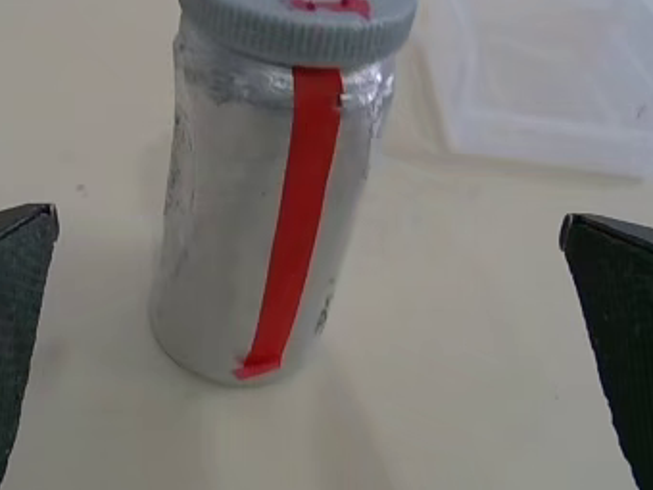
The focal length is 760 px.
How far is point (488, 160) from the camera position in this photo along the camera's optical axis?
0.970ft

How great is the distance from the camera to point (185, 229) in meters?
0.17

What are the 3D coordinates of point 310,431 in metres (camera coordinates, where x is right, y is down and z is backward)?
(-0.004, 0.046, -0.192)

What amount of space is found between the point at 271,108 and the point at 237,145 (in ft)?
0.04

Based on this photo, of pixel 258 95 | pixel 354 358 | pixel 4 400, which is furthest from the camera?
pixel 354 358

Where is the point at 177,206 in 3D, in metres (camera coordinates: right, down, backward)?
(-0.034, -0.009, -0.169)

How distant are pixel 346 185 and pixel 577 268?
63 millimetres

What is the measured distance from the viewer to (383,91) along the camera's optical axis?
150mm

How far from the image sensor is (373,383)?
206 millimetres

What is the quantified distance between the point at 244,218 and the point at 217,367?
5.1 centimetres

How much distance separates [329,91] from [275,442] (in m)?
0.09

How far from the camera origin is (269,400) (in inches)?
7.72

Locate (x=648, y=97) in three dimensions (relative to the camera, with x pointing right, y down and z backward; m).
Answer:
(0.143, -0.067, -0.346)

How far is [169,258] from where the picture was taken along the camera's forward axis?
0.18 m

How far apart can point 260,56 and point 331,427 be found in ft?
0.33

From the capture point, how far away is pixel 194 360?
192 mm

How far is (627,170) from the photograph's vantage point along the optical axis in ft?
1.00

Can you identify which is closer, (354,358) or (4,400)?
(4,400)

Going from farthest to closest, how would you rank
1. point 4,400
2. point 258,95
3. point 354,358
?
point 354,358 > point 258,95 > point 4,400

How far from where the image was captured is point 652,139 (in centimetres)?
30.0

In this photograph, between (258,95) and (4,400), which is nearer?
(4,400)
